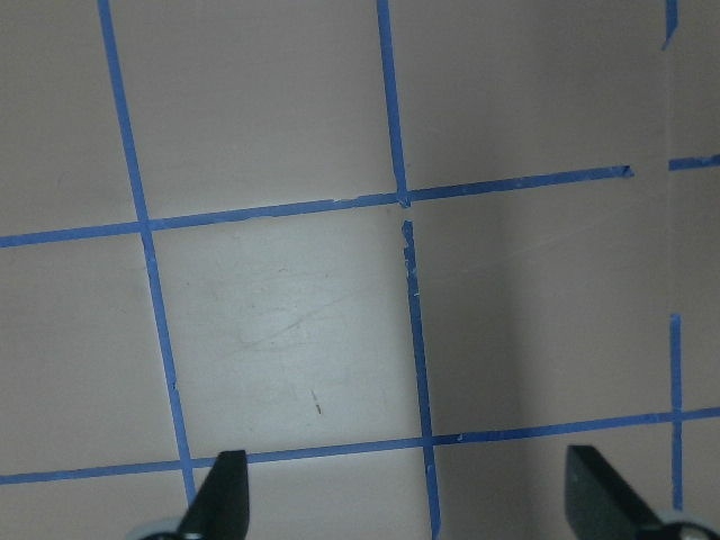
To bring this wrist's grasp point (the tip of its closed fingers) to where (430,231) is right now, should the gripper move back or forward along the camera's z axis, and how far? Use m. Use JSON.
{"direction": "forward", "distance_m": 0.316}

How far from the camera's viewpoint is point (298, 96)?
0.460m

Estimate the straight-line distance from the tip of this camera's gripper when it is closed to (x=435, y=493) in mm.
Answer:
400

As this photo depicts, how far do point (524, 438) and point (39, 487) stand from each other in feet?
1.607

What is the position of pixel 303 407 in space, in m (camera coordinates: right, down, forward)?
(-0.058, 0.132, 0.508)

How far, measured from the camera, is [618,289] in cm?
48.1

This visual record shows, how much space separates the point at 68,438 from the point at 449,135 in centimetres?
47.2

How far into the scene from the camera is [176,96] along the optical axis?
1.515 feet

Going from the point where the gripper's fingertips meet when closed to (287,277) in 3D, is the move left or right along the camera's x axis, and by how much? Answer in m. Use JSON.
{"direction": "left", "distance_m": 0.083}

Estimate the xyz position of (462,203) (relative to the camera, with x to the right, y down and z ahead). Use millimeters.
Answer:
(90, -62, 471)

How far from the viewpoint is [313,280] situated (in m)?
0.487

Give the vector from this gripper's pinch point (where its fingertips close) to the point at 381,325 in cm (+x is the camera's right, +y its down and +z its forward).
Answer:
(0.5, -0.7, 33.2)

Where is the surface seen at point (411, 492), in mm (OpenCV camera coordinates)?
(48, 220, 520)

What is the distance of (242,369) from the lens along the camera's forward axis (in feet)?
1.651

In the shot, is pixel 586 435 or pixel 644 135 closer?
pixel 644 135

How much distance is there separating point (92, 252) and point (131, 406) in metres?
0.154

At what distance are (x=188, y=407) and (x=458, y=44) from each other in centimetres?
42.0

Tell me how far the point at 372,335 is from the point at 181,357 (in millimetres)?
185

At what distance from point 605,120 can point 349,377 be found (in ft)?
1.077

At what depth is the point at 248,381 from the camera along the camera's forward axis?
50.5 centimetres

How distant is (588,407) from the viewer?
50.1 cm

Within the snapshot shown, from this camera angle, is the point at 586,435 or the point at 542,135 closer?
the point at 542,135

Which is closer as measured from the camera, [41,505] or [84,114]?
[84,114]

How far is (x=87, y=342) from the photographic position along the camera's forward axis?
1.646 ft

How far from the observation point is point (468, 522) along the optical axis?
525 millimetres
